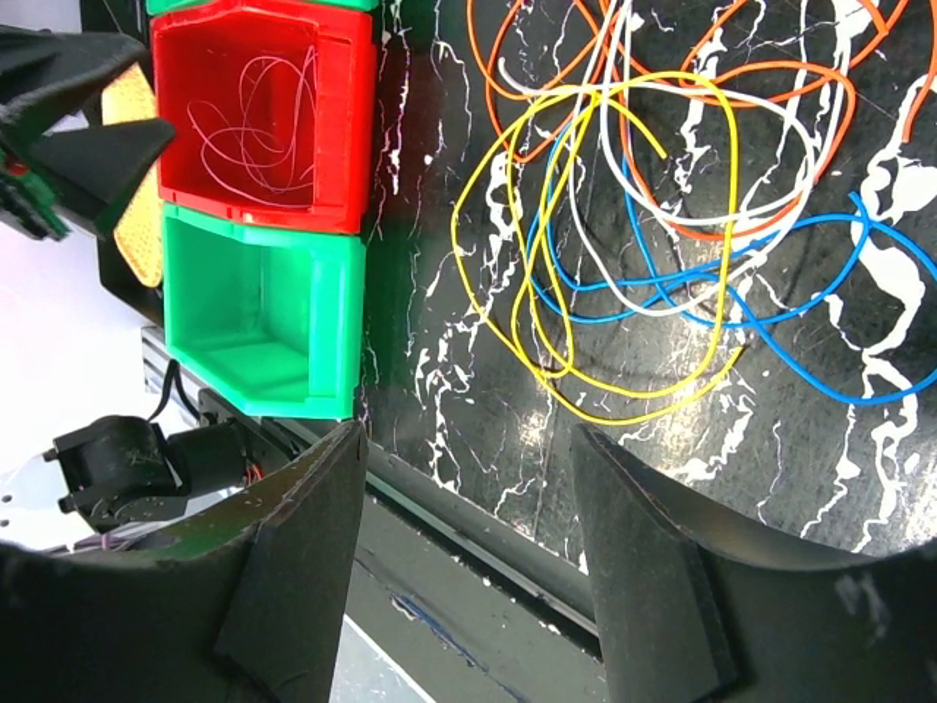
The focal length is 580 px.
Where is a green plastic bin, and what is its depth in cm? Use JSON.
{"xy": [265, 303], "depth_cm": 49.1}
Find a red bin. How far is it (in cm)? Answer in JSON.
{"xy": [265, 81], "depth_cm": 43.2}
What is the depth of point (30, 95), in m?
0.25
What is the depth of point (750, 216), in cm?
19.7
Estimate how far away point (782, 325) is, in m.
0.21
